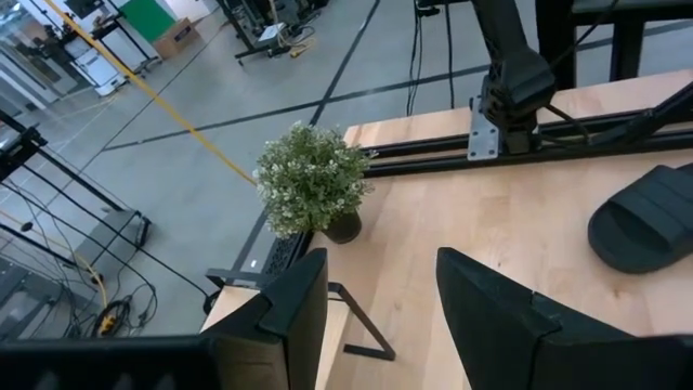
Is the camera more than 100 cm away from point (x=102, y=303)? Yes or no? Yes
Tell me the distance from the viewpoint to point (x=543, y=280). It's about 45 cm away.
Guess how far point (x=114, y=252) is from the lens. Approximately 261 cm.
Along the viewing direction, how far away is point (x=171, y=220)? 264 cm or so.
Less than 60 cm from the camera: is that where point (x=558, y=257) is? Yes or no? Yes
